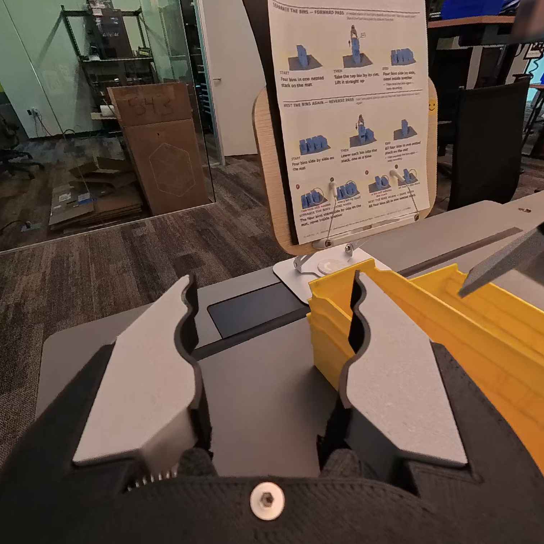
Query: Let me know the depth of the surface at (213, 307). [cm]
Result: 55.2 centimeters
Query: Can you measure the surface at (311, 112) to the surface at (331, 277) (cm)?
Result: 23.7 centimeters
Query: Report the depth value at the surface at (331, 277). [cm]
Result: 36.3 centimeters
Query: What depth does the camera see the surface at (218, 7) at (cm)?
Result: 342.4 centimeters
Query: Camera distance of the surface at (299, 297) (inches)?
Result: 22.1 inches
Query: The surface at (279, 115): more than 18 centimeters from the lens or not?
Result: yes
